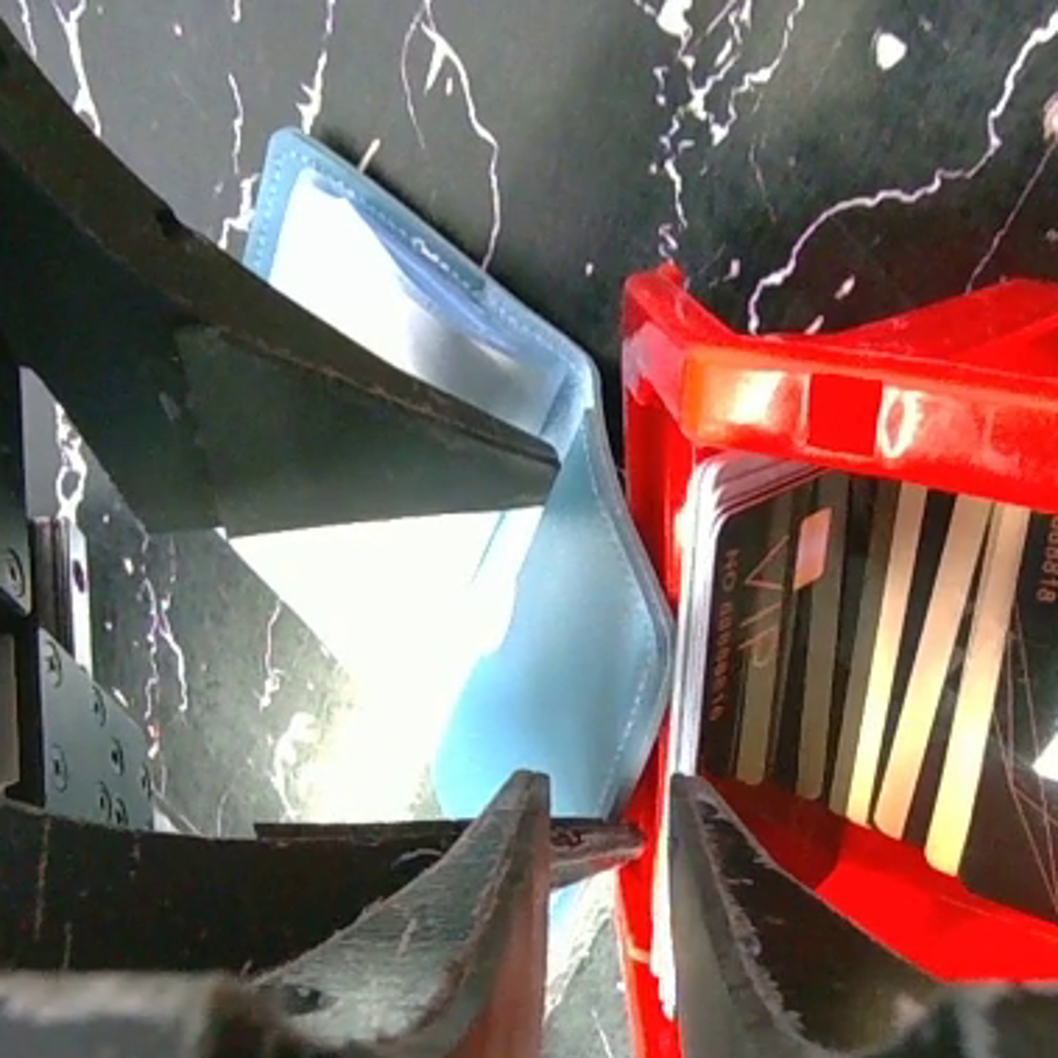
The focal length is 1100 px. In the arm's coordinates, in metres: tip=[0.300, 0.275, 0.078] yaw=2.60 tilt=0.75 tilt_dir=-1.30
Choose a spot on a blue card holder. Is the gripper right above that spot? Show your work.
Blue card holder: at (568, 682)
Going straight down, the gripper lands at: (763, 693)
Offset right in the picture ~ -0.038 m
Offset up in the picture ~ -0.005 m
Picture right, in the arm's axes = (cos(yaw), sin(yaw)) = (cos(2.60), sin(2.60)) = (-0.857, 0.516)
Picture up, in the arm's axes = (-sin(yaw), cos(yaw)) = (-0.516, -0.857)
Move = offset right * picture right + offset up * picture up = -0.038 * (-0.857, 0.516) + (-0.005) * (-0.516, -0.857) = (0.035, -0.015) m
New position = tip + move = (0.300, 0.275) + (0.035, -0.015) = (0.335, 0.260) m
Distance to move = sqrt(0.035**2 + (-0.015)**2) = 0.038 m
Lined up (within 0.02 m)? 0.038 >= 0.02, so no
